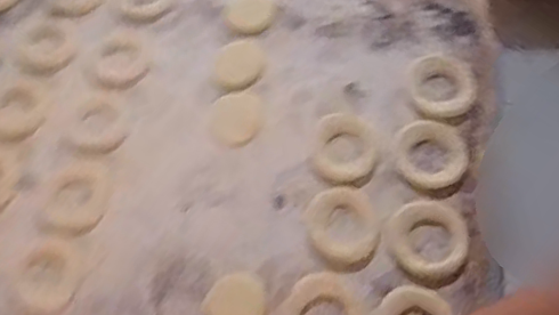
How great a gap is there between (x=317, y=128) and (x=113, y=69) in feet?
0.76

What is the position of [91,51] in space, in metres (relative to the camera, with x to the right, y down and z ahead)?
(-0.200, -0.114, 0.723)

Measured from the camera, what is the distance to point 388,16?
71.0cm

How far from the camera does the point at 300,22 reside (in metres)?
0.72

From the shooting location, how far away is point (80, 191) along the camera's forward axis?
0.65 metres

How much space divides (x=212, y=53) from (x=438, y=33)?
0.793ft

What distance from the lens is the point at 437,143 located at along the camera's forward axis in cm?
63.0

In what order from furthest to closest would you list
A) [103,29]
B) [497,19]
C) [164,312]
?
[497,19]
[103,29]
[164,312]

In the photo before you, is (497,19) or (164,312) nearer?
(164,312)

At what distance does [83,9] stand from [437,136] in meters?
0.42

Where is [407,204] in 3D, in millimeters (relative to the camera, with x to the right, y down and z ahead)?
(117, 43, 597)

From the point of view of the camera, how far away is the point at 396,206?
1.970 feet

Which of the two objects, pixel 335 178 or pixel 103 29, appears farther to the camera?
pixel 103 29

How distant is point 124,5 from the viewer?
0.75 metres

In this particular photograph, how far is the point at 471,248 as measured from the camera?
573mm

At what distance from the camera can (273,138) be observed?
0.65 meters

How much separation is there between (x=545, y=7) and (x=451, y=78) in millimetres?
1341

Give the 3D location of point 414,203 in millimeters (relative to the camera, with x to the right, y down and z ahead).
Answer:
(123, 42, 596)

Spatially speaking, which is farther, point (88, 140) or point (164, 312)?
point (88, 140)

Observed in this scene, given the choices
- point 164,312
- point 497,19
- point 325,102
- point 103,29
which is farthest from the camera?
point 497,19

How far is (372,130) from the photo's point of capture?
63.9 cm

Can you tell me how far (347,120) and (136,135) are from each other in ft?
0.69

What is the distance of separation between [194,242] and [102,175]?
0.12 meters
